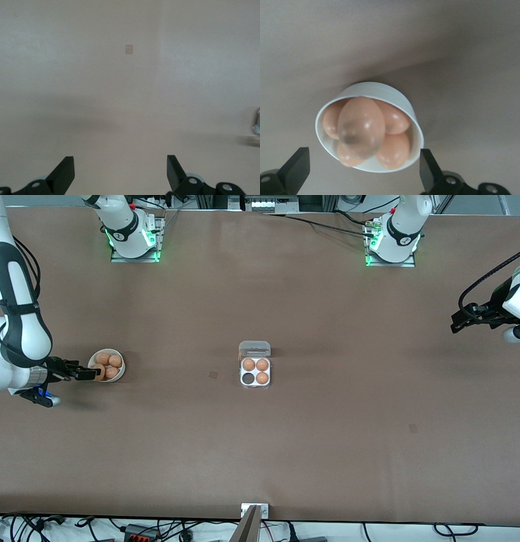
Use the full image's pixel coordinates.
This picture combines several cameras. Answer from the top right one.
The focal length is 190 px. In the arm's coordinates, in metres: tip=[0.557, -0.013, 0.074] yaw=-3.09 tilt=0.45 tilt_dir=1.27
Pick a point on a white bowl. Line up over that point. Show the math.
White bowl: pixel (394, 94)
Spot straight below the gripper: (367, 150)
Offset right in the picture ≈ 0.019 m
Offset up in the picture ≈ 0.026 m
Picture right, in the arm's axes = (cos(yaw), sin(yaw)) = (cos(-3.09), sin(-3.09)) = (-0.999, -0.052)
Picture up, in the arm's axes = (-sin(yaw), cos(yaw)) = (0.052, -0.999)
Move = offset right × picture right + offset up × picture up = 0.019 × (-0.999, -0.052) + 0.026 × (0.052, -0.999) = (-0.018, -0.027) m
Goal = tip + move = (0.557, -0.013) + (-0.018, -0.027) = (0.539, -0.040) m
Length of the move = √((-0.018)² + (-0.027)²) = 0.032 m
Lined up before the move (within 0.02 m)? 0.032 ≥ 0.02, so no
